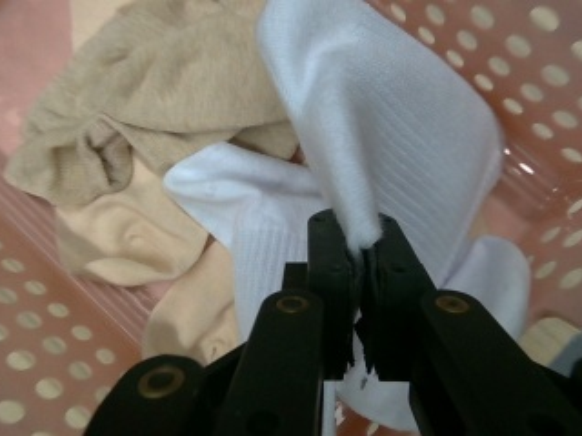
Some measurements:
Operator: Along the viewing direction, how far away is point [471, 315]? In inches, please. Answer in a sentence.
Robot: Relative to the camera, point [471, 315] sits at a depth of 2.7 inches.
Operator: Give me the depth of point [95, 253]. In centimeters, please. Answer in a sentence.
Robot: Along the camera's viewing axis, point [95, 253] is 19.2 centimeters out.
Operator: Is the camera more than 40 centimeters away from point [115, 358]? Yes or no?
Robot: no
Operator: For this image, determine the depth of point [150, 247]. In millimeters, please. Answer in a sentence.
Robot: The camera is separated from point [150, 247] by 190 millimeters.
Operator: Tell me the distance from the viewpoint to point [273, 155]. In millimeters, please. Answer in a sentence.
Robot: The distance between the lens and point [273, 155] is 174 millimeters.
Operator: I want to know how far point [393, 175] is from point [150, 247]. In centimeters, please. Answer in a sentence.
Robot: The real-world distance between point [393, 175] and point [150, 247] is approximately 12.1 centimeters.
